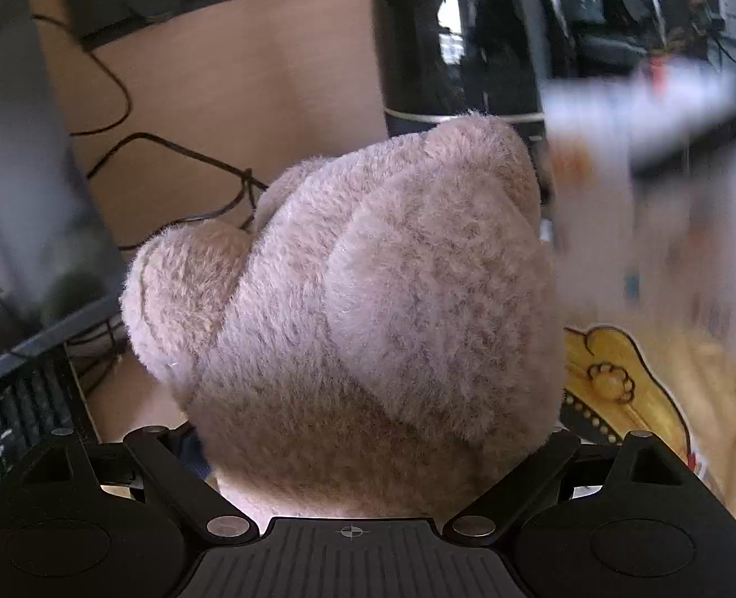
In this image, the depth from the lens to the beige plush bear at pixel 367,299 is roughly 8.8 cm.
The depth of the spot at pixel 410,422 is 8.8 cm.
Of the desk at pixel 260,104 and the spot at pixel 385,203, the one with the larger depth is the desk at pixel 260,104.
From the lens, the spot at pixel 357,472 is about 9.0 cm away.
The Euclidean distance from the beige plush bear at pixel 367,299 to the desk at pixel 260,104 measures 42.0 cm.
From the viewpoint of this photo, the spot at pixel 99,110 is 33.0 cm away.
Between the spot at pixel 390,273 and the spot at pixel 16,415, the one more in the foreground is the spot at pixel 390,273.
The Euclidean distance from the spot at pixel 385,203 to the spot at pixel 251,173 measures 41.1 cm.
